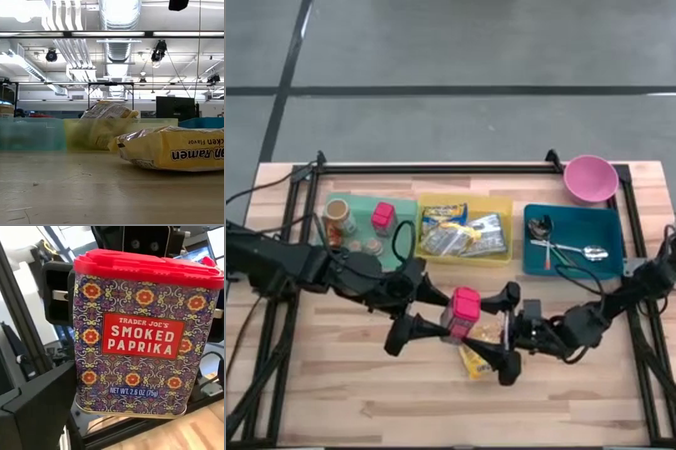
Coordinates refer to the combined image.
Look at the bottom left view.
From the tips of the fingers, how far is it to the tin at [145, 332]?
Roughly 0.031 m.
